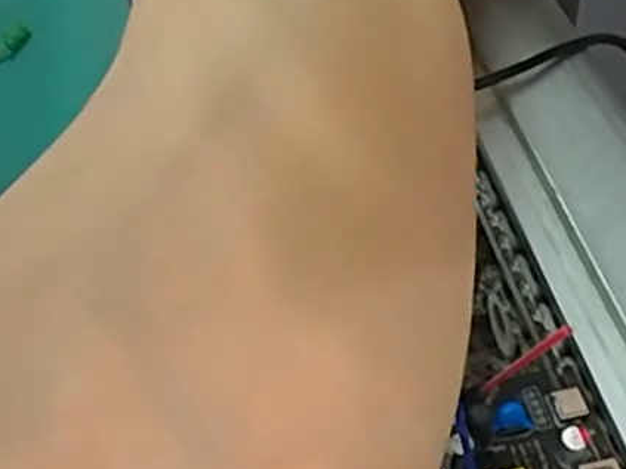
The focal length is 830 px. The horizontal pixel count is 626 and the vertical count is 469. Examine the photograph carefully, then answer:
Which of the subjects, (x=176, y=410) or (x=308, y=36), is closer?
(x=176, y=410)

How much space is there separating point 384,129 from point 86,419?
0.181 ft

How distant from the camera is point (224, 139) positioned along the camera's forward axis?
0.10 m

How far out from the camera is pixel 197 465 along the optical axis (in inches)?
3.33

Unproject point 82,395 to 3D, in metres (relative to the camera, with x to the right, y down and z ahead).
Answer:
(-0.025, 0.017, 0.087)

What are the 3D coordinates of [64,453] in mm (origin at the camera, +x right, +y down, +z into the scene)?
(-26, 23, 85)

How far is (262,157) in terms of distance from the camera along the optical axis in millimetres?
105

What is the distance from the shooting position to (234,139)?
4.16 inches

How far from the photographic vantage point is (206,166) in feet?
0.34

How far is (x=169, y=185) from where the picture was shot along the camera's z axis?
0.10m

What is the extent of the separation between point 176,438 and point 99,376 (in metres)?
0.01

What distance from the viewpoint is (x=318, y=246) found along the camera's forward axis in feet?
0.32

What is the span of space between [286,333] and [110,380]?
2.0 cm

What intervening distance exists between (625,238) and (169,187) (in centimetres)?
17.4

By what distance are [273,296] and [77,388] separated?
0.94 inches

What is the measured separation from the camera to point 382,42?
0.12 m

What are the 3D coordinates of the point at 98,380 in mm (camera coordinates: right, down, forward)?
(-23, 16, 88)

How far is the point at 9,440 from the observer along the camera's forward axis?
8.7 cm

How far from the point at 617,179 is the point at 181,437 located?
20.0cm
